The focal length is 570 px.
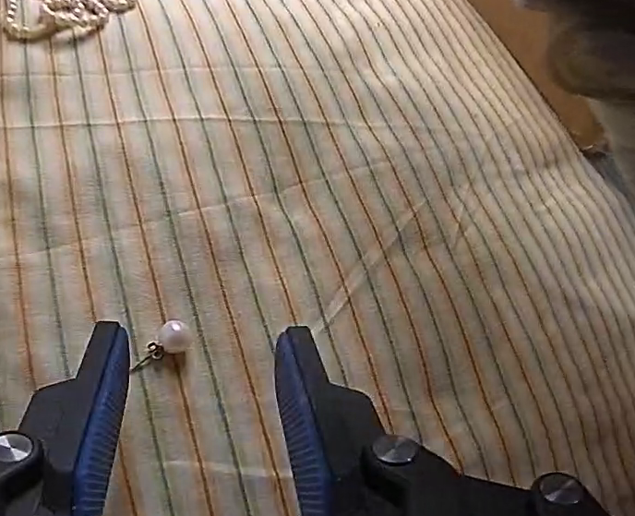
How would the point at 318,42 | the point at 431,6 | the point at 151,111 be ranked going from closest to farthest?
the point at 151,111
the point at 318,42
the point at 431,6

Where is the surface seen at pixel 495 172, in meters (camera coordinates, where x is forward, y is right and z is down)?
(0.233, 0.077, -0.034)

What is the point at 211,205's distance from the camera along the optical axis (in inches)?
6.84

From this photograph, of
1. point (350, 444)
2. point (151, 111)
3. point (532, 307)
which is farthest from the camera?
point (532, 307)

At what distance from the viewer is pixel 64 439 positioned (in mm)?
78

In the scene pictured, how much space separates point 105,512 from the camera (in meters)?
0.123

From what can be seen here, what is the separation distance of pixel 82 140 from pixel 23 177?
0.077 ft

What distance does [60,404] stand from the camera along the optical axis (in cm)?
8.7

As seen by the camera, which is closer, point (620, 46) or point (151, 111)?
point (620, 46)

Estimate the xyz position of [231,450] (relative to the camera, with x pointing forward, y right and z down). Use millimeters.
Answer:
(143, -21, 51)

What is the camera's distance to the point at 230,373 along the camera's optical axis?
6.00 inches

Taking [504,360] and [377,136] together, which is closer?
[504,360]

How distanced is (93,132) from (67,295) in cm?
5.8

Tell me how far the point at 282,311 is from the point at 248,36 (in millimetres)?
115

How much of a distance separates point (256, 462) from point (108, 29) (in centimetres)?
16.2

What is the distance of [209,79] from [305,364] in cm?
12.6

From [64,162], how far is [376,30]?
0.515ft

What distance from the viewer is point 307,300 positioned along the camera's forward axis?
0.172 meters

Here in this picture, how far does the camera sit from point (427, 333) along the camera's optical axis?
18.3 cm

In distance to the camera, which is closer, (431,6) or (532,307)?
(532,307)

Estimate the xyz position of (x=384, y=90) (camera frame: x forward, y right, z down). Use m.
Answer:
(0.230, 0.029, -0.069)

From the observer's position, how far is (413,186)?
209mm

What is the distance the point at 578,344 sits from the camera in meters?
0.206
